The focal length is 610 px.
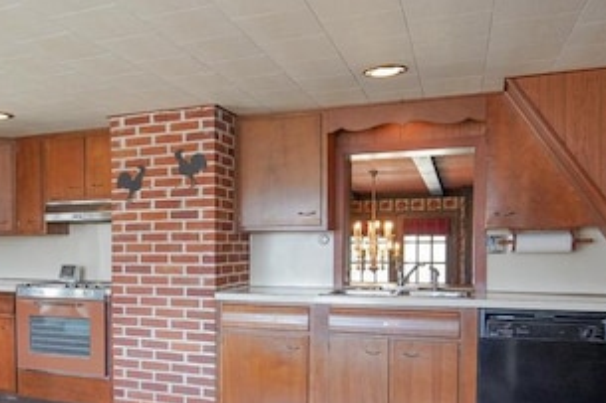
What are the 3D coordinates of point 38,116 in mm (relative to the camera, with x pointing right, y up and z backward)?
(-1879, 613, -4158)

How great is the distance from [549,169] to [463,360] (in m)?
1.20

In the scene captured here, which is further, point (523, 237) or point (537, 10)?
point (523, 237)

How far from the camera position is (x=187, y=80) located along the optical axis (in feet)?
11.3

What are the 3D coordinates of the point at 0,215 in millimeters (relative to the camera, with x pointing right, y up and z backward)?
(-2505, -104, -4736)

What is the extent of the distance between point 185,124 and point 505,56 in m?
1.92

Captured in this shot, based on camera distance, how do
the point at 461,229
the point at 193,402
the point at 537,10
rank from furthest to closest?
the point at 461,229 > the point at 193,402 > the point at 537,10

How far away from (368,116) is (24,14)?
236 cm

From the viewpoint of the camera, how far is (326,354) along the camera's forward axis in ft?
12.4

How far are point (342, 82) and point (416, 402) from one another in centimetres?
188

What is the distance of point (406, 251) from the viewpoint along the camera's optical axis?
18.7ft

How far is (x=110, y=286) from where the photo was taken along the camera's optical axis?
14.1 feet

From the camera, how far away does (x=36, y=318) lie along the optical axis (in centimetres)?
438

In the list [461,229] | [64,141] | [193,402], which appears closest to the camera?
[193,402]

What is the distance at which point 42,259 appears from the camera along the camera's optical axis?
16.5ft

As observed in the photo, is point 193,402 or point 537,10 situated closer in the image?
point 537,10

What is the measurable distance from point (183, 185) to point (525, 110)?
6.77ft

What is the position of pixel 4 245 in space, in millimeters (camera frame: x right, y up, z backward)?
(-2712, -387, -5181)

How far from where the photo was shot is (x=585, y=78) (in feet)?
11.9

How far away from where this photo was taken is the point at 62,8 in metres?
2.36

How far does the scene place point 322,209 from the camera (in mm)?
4192

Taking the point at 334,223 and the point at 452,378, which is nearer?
the point at 452,378

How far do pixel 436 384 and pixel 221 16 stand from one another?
7.72 feet
